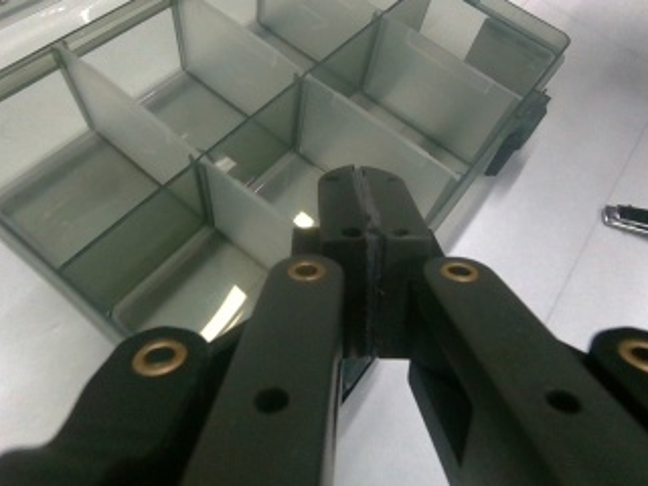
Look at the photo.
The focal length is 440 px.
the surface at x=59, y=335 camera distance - 14.1 centimetres.
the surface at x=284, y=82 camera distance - 16.0 centimetres.
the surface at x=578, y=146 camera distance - 21.1 centimetres.
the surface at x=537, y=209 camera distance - 19.0 centimetres.
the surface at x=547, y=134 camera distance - 21.2 centimetres.
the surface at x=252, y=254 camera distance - 15.7 centimetres.
